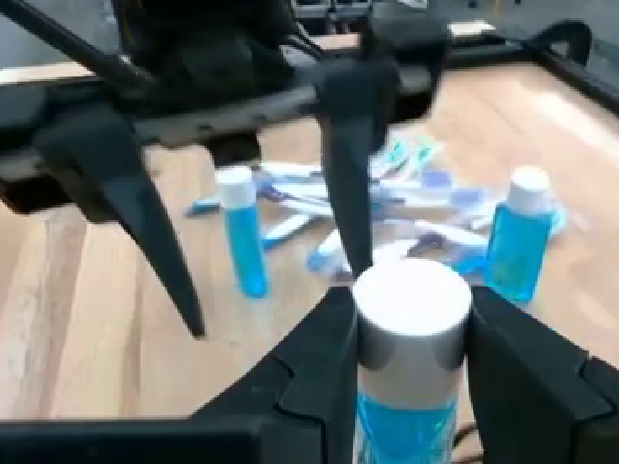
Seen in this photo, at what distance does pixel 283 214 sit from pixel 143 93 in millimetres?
255

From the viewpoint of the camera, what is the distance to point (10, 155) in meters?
0.194

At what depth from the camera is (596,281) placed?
365 mm

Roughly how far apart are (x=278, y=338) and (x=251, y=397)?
0.943 feet

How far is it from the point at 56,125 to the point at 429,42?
13.4 centimetres

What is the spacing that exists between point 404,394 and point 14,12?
60.1cm

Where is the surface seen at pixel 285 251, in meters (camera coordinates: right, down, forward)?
(-0.018, 0.014, 0.415)

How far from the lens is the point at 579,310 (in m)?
0.346

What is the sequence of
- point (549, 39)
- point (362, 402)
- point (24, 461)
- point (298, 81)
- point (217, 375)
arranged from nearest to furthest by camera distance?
1. point (24, 461)
2. point (362, 402)
3. point (298, 81)
4. point (217, 375)
5. point (549, 39)

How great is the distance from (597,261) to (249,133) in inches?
11.38

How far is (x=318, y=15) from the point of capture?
7.349 ft

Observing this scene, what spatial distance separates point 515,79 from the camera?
65.3cm

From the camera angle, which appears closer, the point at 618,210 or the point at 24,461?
the point at 24,461

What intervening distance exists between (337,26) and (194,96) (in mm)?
2241

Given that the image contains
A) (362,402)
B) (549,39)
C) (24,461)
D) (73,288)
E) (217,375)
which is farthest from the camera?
(549,39)

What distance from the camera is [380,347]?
3.76 inches

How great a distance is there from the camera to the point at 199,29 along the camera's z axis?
19.5cm

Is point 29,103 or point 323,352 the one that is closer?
point 323,352

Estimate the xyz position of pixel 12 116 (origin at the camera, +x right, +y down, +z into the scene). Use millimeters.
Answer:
(-94, -37, 179)

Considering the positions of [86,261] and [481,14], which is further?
[481,14]

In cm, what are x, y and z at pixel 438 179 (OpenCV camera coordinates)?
(11.4, -4.7, 47.1)

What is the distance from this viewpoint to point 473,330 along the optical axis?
0.090 m

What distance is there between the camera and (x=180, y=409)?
1.022 feet
